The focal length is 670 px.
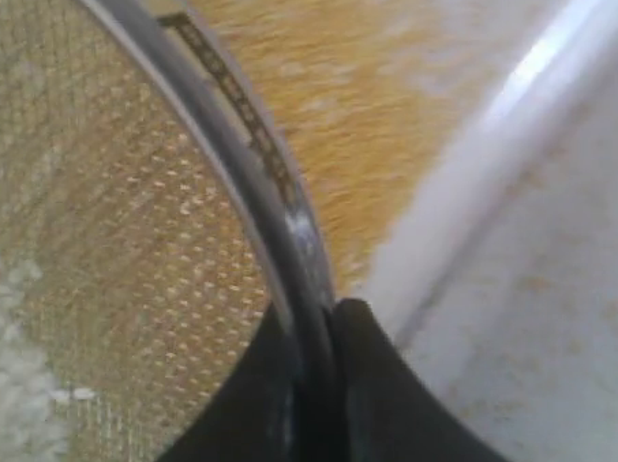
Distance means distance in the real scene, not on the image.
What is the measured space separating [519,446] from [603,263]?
6.2 cm

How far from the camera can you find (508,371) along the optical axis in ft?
0.653

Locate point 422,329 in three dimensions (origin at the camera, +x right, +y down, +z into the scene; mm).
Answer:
(32, 28, 194)

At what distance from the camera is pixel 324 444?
9.4 cm

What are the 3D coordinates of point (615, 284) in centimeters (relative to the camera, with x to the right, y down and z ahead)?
(8.3, 1.4, 18.6)

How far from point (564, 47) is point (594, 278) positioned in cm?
6.5

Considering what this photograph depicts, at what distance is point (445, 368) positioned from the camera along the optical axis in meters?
0.201

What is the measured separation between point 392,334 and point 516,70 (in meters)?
0.080

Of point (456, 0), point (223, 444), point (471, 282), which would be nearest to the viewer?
point (223, 444)

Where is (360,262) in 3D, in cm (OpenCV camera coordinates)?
(1.4, 0.9, 18.6)

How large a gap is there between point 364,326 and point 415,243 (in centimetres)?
8.0

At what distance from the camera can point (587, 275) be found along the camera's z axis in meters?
0.186

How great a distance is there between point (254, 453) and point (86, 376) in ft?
0.269

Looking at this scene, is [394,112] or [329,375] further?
[394,112]

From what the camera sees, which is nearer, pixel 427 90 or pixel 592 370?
pixel 427 90

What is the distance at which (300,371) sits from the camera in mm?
93

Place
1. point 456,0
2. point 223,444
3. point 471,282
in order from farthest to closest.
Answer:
point 471,282 > point 456,0 > point 223,444

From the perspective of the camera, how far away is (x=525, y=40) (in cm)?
16.2

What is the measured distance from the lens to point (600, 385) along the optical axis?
0.644 ft

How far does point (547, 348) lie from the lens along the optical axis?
0.640 ft

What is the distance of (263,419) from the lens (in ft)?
0.268

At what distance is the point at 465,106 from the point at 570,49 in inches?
1.09

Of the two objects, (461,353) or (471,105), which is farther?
(461,353)
